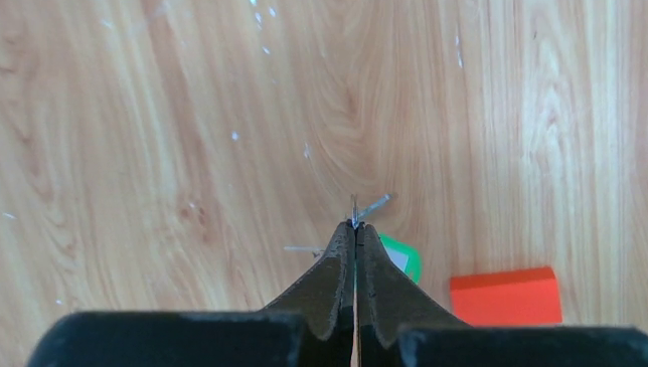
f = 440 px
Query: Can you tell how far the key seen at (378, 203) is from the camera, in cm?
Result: 22.2 cm
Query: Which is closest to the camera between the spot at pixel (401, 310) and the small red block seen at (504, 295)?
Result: the spot at pixel (401, 310)
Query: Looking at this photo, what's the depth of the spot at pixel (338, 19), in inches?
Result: 8.0 in
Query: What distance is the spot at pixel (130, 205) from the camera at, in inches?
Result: 10.6 in
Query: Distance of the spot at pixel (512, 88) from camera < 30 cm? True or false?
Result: true
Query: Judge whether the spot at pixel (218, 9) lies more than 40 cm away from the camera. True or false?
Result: false
